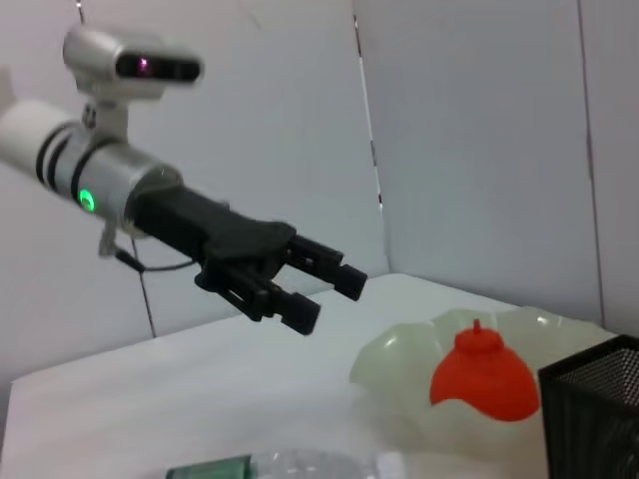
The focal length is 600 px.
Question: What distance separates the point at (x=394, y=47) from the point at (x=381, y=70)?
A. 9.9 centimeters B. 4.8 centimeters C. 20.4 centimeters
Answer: B. 4.8 centimeters

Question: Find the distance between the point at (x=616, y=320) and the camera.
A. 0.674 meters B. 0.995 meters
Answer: A. 0.674 meters

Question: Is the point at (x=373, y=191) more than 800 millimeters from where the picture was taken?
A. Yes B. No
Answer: A. Yes

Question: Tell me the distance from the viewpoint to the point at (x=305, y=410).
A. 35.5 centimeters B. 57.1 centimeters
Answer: B. 57.1 centimeters

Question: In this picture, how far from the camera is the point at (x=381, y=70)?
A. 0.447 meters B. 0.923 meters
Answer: B. 0.923 meters

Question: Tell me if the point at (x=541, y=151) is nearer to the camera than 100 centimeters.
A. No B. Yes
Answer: B. Yes

